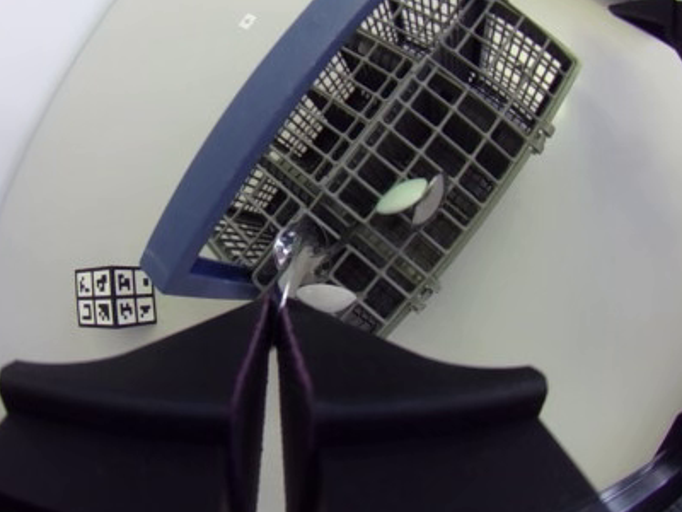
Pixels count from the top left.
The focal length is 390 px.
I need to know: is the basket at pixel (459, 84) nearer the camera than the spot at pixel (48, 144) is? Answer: Yes
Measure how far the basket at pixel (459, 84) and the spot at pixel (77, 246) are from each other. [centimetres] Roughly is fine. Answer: 45 centimetres
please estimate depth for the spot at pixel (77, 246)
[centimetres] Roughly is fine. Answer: 40 centimetres
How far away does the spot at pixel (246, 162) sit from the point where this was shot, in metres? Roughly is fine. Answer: 0.11 metres
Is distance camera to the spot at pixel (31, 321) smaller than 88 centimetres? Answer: Yes
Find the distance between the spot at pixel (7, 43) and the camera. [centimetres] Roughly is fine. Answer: 32 centimetres
